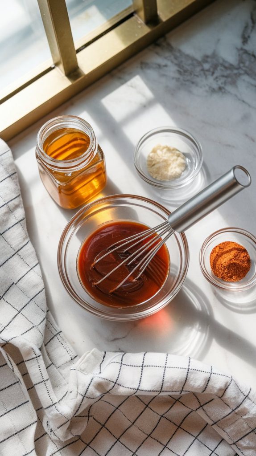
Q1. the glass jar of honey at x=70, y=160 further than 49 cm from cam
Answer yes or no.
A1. yes

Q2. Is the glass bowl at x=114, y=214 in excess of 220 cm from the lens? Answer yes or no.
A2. no

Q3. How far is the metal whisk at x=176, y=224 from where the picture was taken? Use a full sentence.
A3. The distance between the lens and the metal whisk at x=176, y=224 is 78.2 cm.

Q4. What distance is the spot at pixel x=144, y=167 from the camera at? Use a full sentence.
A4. Measured from the camera, the spot at pixel x=144, y=167 is 94.7 cm away.

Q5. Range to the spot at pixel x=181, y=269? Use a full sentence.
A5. The range from the camera to the spot at pixel x=181, y=269 is 89.2 cm.

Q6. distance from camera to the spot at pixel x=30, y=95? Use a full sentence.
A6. Seen from the camera, the spot at pixel x=30, y=95 lies at a depth of 95.3 cm.

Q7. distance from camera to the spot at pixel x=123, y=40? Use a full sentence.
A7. The spot at pixel x=123, y=40 has a depth from the camera of 98.2 cm.

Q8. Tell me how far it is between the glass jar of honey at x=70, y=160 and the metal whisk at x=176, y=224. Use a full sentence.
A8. As the crow flies, the glass jar of honey at x=70, y=160 to the metal whisk at x=176, y=224 is 14.6 cm.

